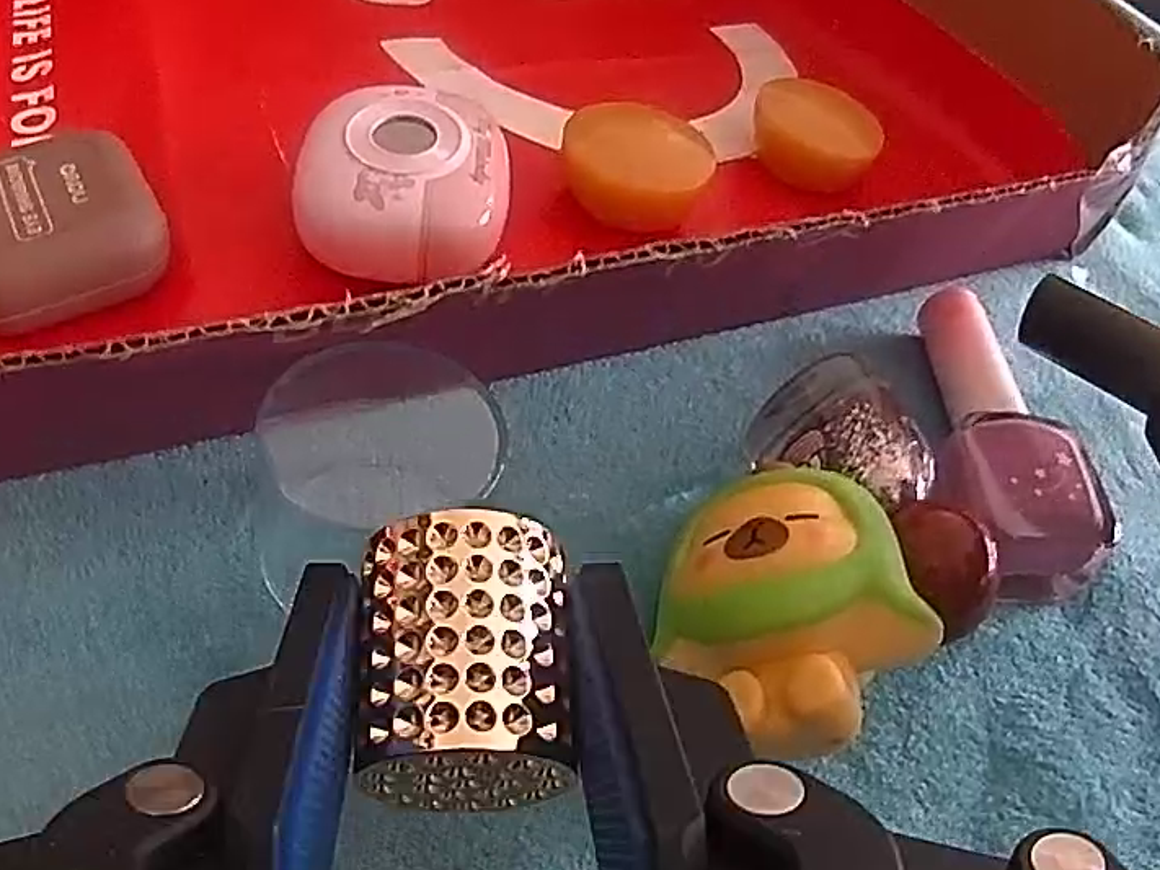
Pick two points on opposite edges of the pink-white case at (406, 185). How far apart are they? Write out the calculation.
Physical size: about 4.5 cm
Edge pixels: (291, 182), (509, 189)
Size in pixels = sqrt((509 - 291)^2 + (189 - 182)^2) = 218 px
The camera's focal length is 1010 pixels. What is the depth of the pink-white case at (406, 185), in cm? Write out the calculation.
Depth = focal length * physical size / size in pixels = 1010 * 4.5 / 218 = 20.8 cm
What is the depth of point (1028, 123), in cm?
25.9
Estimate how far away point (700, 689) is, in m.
0.09
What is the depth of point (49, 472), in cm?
17.4
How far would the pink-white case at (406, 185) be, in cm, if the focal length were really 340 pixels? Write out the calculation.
Depth = focal length * physical size / size in pixels = 340 * 4.5 / 218 = 7.0 cm
